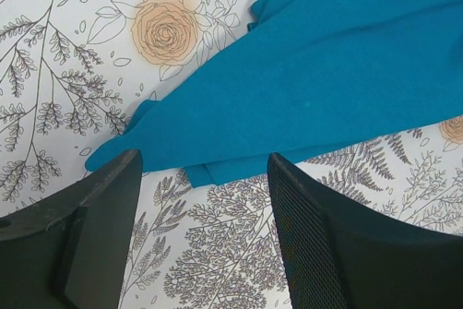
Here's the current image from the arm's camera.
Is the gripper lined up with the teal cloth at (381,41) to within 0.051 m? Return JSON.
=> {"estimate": false}
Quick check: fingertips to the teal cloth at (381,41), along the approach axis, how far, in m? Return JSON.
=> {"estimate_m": 0.101}
